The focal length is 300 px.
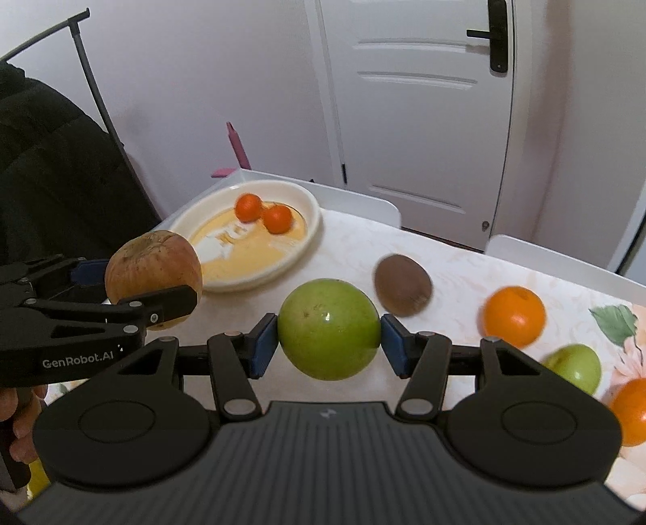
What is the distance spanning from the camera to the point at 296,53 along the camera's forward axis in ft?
3.456

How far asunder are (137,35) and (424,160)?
1.161m

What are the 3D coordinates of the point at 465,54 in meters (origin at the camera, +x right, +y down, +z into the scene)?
(0.487, -0.678, 0.809)

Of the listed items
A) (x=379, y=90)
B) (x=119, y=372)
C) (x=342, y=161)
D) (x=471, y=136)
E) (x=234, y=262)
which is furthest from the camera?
(x=342, y=161)

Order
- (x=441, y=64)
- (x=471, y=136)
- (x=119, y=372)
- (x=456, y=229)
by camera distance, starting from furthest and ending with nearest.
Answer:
(x=456, y=229)
(x=471, y=136)
(x=441, y=64)
(x=119, y=372)

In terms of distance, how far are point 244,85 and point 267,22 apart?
277 millimetres

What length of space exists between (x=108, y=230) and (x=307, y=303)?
0.637 metres

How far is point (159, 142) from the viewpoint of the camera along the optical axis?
0.743 metres

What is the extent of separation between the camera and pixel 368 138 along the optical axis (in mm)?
1292

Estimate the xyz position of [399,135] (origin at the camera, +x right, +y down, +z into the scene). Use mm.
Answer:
(311, -479, 1195)

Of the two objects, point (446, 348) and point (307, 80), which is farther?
point (307, 80)

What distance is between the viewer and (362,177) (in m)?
1.463

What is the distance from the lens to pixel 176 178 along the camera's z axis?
0.836 metres

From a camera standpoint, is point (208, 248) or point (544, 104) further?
point (544, 104)

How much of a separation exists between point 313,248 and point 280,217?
0.183 ft

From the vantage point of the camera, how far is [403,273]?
0.857 feet

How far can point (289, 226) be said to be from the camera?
36.8 cm

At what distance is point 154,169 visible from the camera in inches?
29.95

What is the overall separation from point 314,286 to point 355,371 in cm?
4.2

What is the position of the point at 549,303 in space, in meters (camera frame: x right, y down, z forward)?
(0.226, 0.056, 0.239)

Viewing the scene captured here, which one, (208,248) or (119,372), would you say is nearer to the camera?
(119,372)

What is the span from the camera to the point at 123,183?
1.884ft

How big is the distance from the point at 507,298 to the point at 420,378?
18.9 centimetres
